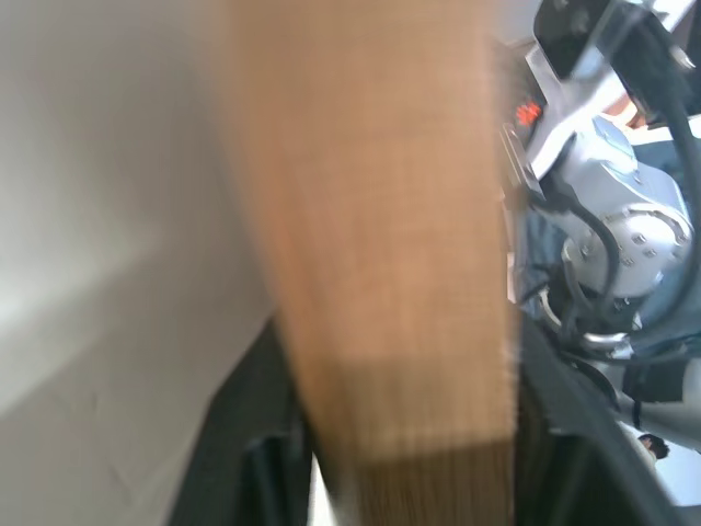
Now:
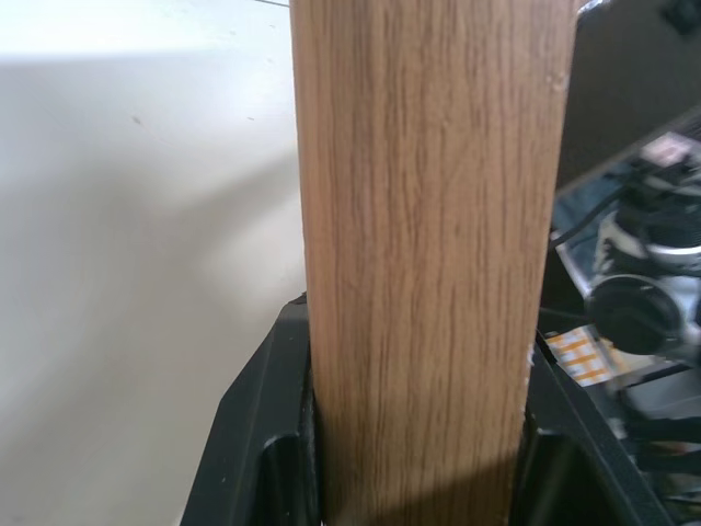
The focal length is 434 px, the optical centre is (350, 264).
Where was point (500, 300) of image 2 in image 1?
moved
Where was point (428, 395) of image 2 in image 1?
moved
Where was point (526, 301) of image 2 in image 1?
moved
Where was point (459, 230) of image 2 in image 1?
moved
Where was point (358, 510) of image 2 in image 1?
moved
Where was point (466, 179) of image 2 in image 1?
moved
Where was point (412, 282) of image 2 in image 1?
moved
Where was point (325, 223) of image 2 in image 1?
moved
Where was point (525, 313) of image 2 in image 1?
moved
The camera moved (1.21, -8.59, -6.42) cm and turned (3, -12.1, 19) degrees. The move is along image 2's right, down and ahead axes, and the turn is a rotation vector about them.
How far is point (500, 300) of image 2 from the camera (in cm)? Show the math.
Same point in image 1: it moved, so can't triangulate
Depth by eye ≈ 5.8 cm
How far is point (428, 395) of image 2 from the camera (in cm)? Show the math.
Same point in image 1: it moved, so can't triangulate
Depth by eye ≈ 6.0 cm
